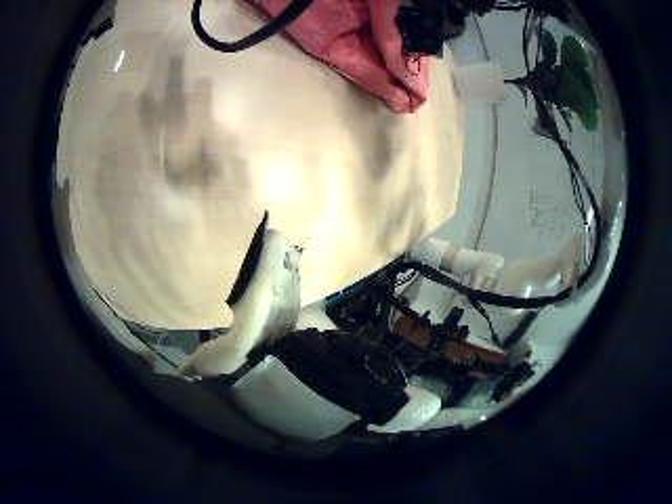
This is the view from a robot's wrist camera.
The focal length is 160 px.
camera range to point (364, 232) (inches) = 10
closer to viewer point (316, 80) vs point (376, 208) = point (316, 80)
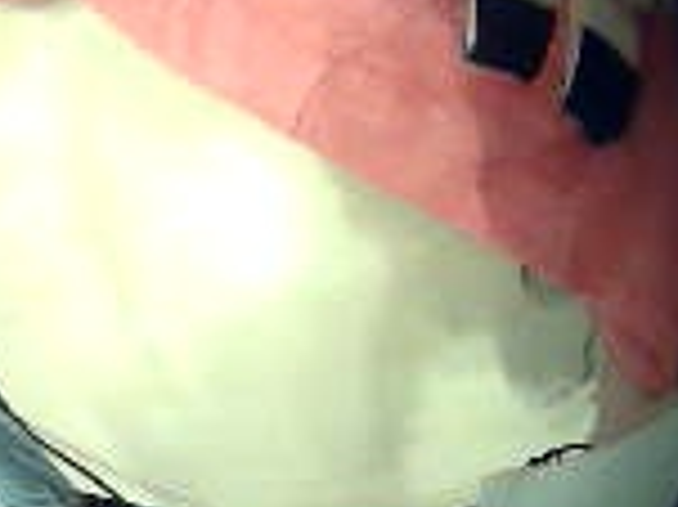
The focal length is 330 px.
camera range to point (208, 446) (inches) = 7
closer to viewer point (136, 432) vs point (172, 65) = point (172, 65)
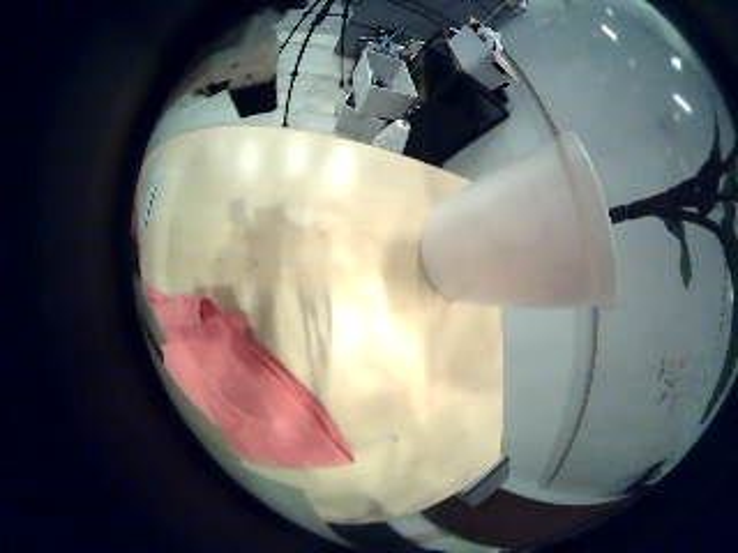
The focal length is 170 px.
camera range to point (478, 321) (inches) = 11
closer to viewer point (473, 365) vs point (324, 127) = point (473, 365)
